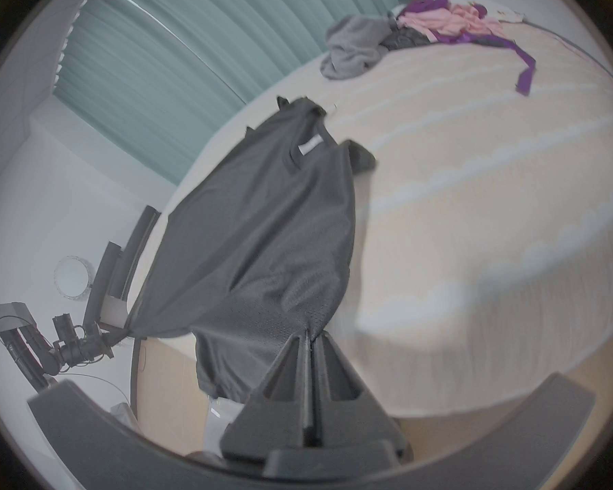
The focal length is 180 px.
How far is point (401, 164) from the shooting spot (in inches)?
4.98

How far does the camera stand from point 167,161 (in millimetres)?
1794

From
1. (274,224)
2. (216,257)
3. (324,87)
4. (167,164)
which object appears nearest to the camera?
(274,224)

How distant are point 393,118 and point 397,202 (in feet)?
0.383

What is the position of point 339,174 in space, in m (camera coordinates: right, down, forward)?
(0.026, -0.054, 0.130)

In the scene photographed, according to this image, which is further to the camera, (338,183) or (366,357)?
(338,183)

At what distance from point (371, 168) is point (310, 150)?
0.278 feet

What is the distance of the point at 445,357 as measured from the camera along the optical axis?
0.065m

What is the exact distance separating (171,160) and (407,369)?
107.91 inches

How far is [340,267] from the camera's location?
107mm

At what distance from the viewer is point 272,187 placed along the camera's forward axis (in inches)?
7.74

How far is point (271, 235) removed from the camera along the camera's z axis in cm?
15.6

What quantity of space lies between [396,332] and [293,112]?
32.9cm

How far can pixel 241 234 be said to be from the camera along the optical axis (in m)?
0.187

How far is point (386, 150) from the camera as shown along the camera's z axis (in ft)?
0.465

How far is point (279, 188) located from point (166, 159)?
259.5 centimetres

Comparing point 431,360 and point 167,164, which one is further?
point 167,164

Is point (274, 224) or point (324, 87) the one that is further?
point (324, 87)

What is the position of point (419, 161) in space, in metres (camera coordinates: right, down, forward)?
(0.090, -0.066, 0.118)

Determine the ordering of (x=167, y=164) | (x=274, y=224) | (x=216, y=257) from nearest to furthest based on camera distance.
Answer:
(x=274, y=224)
(x=216, y=257)
(x=167, y=164)

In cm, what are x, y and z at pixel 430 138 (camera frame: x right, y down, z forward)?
(10.9, -9.2, 11.9)

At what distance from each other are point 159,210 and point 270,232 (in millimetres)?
2725

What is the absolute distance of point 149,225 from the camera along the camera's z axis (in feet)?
5.718
